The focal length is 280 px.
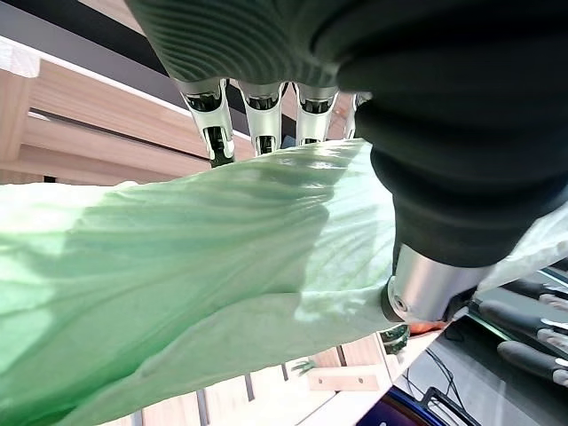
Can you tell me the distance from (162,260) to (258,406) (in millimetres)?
384

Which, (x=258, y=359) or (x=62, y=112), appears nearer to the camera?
(x=258, y=359)

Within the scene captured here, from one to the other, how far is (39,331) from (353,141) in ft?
0.473

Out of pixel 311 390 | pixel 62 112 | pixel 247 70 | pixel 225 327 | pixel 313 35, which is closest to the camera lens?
pixel 313 35

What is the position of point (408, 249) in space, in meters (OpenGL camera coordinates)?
(0.033, -0.006, -0.078)

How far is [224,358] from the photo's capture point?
98 mm

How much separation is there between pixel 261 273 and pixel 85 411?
2.63 inches

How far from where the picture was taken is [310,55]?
60 mm

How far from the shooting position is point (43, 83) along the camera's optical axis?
221mm

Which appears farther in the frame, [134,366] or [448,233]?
[134,366]

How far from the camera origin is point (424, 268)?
0.078 metres

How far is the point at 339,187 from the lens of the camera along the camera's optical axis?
0.130 m

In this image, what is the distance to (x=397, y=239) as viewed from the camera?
8.2 centimetres

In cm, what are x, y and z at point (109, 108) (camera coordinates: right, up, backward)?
(-17.1, 11.5, -26.5)

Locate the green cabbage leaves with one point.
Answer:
(178, 276)

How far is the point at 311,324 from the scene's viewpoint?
0.345 ft

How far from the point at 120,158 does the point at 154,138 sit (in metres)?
0.060

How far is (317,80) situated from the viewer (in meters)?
0.082
